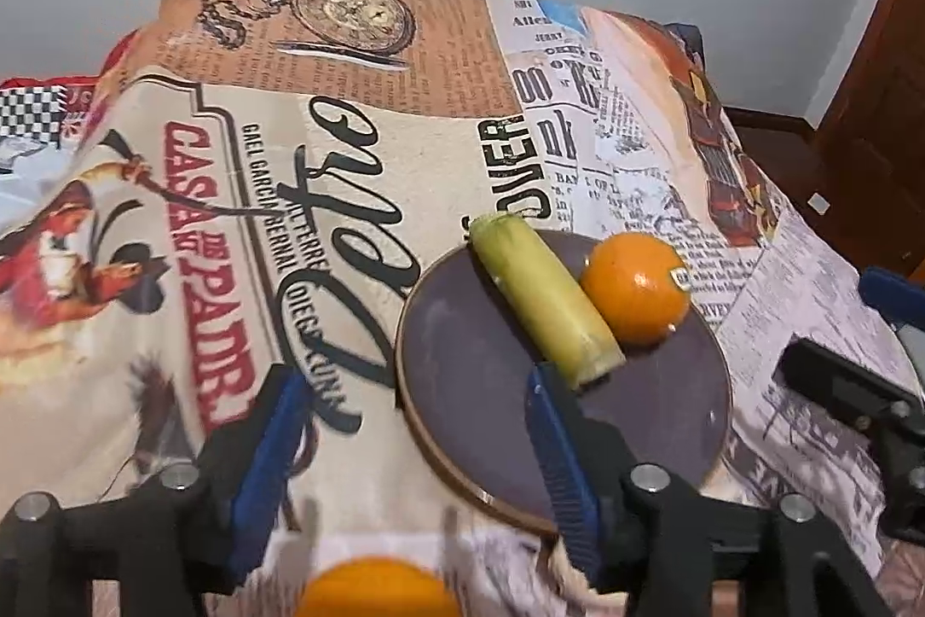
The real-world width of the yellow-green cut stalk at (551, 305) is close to 3.8 cm.
